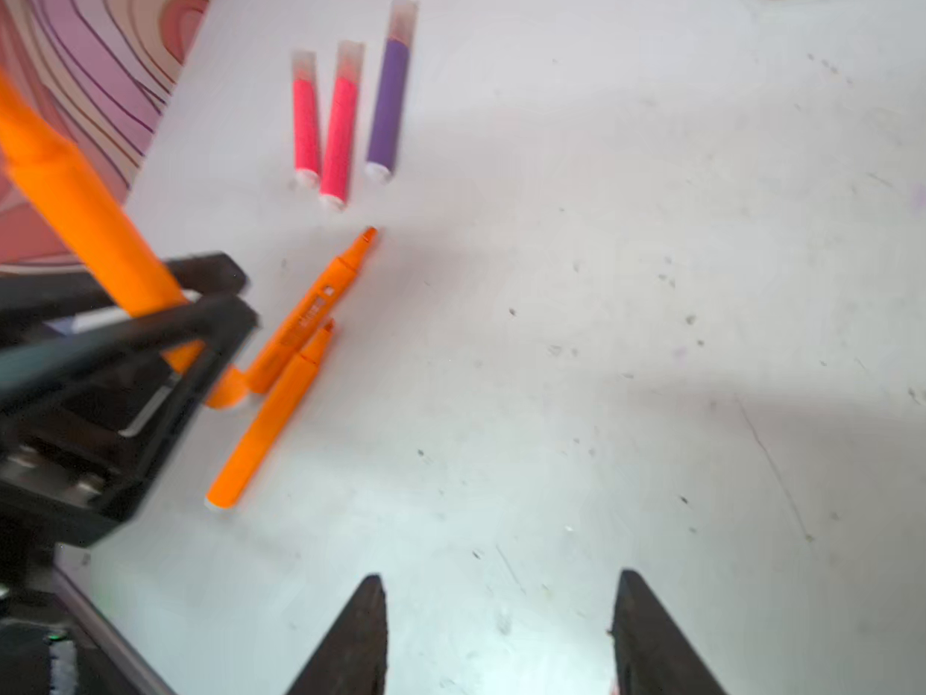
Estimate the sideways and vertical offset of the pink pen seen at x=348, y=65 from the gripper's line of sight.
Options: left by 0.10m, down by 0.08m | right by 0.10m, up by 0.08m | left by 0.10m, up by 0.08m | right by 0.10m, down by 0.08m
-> left by 0.10m, up by 0.08m
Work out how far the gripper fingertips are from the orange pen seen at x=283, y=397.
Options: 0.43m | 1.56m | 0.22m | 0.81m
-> 0.22m
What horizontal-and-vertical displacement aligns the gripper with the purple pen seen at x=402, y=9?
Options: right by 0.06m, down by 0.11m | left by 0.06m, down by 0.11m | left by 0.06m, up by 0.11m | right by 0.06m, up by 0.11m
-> left by 0.06m, up by 0.11m
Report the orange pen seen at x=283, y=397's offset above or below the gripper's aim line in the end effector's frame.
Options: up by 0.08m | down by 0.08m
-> down by 0.08m
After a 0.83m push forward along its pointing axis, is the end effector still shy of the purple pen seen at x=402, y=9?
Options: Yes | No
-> No
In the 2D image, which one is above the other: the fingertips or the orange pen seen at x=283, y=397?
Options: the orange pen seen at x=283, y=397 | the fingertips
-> the orange pen seen at x=283, y=397
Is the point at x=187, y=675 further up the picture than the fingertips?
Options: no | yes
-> no
